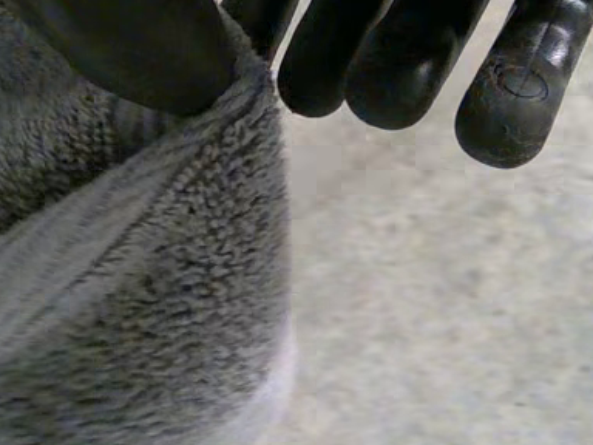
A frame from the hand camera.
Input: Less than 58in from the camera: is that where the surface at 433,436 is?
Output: yes
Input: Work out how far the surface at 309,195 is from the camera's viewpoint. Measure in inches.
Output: about 29.1in
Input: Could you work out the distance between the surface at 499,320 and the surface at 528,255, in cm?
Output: about 7.8cm
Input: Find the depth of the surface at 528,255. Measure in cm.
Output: about 66.6cm
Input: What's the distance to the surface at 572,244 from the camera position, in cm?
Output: about 65.6cm
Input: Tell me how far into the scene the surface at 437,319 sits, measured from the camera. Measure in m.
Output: about 0.685m
